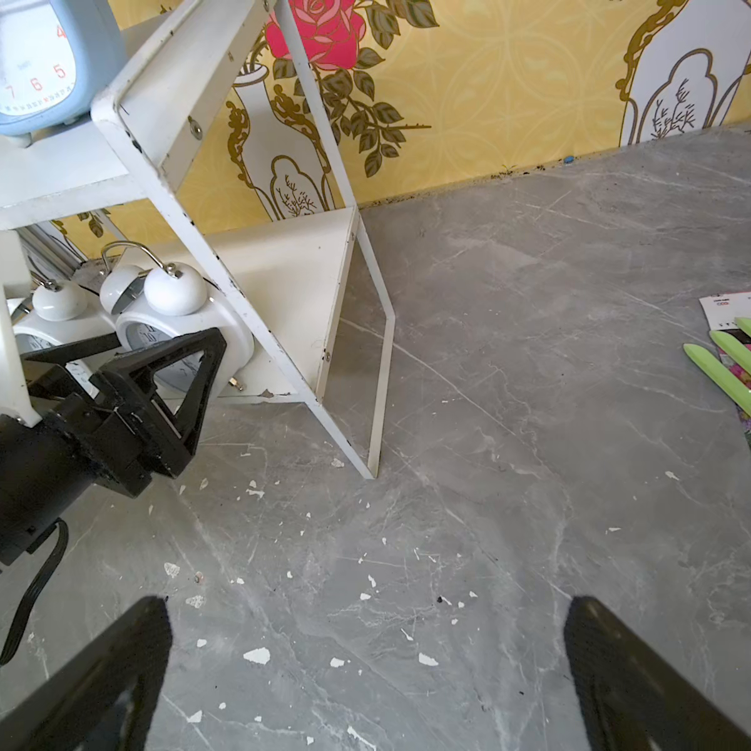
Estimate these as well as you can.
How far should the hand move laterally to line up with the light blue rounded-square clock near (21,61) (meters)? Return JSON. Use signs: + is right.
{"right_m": -0.168}
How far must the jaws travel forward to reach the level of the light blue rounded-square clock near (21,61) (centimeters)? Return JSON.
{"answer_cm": 18.7}
